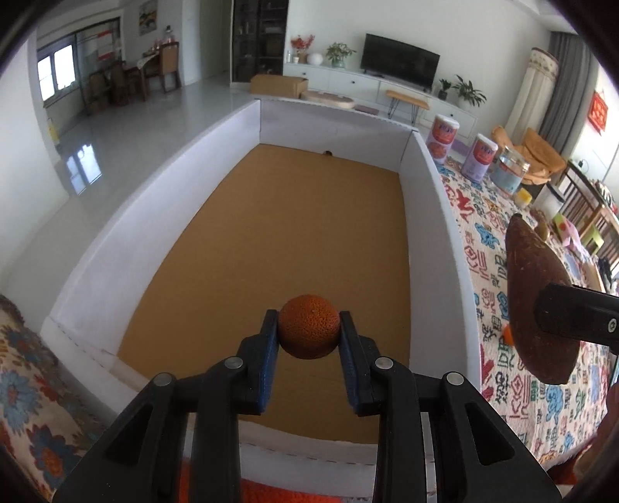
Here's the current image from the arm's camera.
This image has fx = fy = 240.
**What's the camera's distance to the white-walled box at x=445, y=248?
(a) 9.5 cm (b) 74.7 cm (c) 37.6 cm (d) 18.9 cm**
d

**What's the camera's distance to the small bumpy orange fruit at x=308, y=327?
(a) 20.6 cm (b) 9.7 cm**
b

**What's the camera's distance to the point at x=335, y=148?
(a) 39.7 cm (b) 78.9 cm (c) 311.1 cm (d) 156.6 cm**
a

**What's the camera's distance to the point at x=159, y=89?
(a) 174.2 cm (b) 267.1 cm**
b

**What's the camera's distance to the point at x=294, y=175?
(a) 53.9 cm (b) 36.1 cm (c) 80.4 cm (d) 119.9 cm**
b

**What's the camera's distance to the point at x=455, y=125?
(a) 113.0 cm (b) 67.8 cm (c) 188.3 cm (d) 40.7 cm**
d

